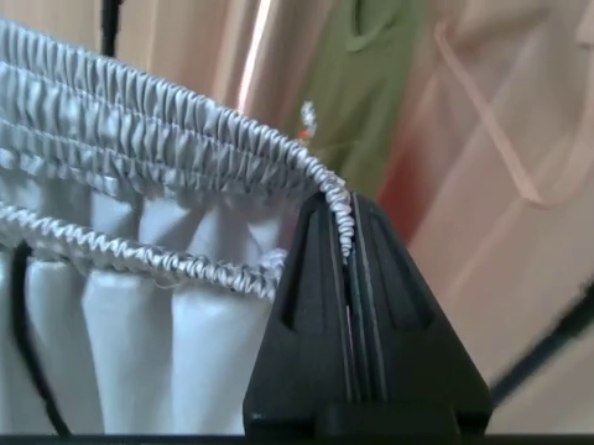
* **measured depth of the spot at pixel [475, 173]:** 57.2 cm
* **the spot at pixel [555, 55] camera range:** 46.5 cm
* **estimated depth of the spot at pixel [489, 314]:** 67.8 cm
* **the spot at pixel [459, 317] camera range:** 70.7 cm
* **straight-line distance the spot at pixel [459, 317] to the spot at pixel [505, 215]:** 21.8 cm
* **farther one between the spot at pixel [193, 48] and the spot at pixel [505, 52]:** The spot at pixel [193, 48]
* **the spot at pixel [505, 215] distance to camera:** 58.4 cm
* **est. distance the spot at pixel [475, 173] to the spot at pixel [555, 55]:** 17.6 cm
